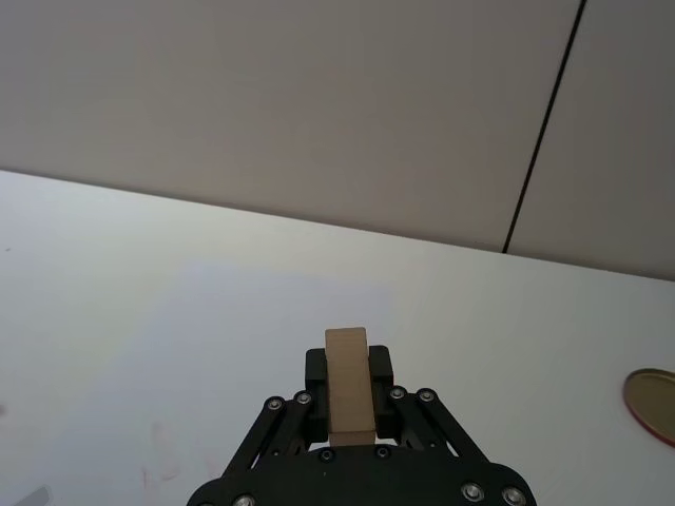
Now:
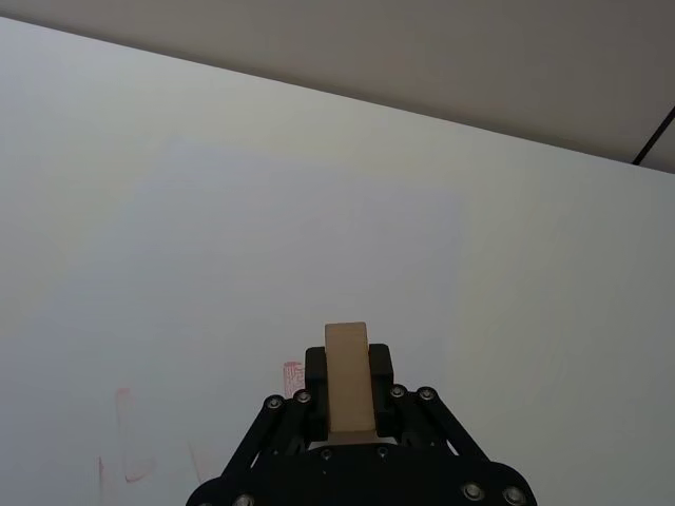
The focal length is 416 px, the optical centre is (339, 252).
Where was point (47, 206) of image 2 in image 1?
[80, 303]
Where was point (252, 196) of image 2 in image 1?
[231, 286]
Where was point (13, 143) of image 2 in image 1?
[51, 261]
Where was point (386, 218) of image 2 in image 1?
[328, 293]
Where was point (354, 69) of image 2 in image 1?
[301, 194]
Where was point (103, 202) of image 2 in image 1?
[122, 297]
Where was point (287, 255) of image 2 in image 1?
[258, 324]
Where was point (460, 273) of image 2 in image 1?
[382, 326]
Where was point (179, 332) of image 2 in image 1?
[182, 382]
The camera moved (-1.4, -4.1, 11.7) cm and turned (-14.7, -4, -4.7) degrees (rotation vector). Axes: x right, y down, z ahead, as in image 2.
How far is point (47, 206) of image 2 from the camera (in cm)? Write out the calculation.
Match in image 1: (80, 303)
Lens distortion: small
Without the rotation = (80, 303) rotated by (14.7, 4, 4.7) degrees = (118, 176)
Disparity in x = 118 - 47 = 71 px
Pixels from centre = 118 - 339 = -221 px
Depth = (focal length * move right - pixels from centre * move ahead) / disparity = (416 * (-1.4) - (-221) * 11.7) / 71 = (-582.4 - (-2585.7)) / 71 = 2003.3 / 71 = 28.2 cm
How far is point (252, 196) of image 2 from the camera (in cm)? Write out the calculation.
Match in image 1: (231, 286)
Lens distortion: small
Without the rotation = (231, 286) rotated by (14.7, 4, 4.7) degrees = (262, 171)
Disparity in y = 171 - 196 = -25 px
Pixels from centre = 171 - 252 = -81 px
Depth = (focal length * move down - pixels from centre * move ahead) / disparity = (416 * (-4.1) - (-81) * 11.7) / (-25) = (-1705.6 - (-947.7)) / (-25) = -757.9 / (-25) = 30.3 cm
